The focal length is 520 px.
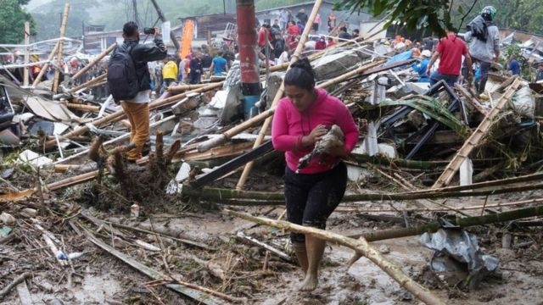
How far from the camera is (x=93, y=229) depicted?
540 cm

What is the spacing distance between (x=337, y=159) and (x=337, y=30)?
18537 millimetres

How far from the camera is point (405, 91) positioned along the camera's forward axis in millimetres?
8906

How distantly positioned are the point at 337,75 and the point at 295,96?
18.2ft

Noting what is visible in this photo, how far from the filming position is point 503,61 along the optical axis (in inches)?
722

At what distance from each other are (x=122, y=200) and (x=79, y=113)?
6.49 meters

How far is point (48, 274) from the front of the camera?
446 cm

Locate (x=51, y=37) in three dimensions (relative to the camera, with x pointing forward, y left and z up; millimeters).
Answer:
(56219, 23655, 12352)

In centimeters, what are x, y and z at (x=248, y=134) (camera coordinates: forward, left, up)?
(707, 32, 25)

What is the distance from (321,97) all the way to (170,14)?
57.7 meters

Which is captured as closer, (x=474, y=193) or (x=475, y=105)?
(x=474, y=193)

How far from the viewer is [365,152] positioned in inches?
265

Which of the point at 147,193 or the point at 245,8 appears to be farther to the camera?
the point at 245,8

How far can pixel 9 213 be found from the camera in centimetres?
548

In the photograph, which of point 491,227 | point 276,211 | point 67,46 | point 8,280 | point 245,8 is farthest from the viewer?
point 67,46

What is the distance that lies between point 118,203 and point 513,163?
4711 millimetres

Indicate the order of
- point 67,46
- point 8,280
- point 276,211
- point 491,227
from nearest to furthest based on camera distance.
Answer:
point 8,280 → point 491,227 → point 276,211 → point 67,46

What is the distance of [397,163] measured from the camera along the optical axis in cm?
643

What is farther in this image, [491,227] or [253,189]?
[253,189]

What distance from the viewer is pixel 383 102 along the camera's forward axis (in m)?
7.02

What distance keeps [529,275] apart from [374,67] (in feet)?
16.5

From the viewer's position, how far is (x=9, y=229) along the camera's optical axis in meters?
5.12

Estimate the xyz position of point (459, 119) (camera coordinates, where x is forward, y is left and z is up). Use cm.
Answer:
(693, -249, 43)
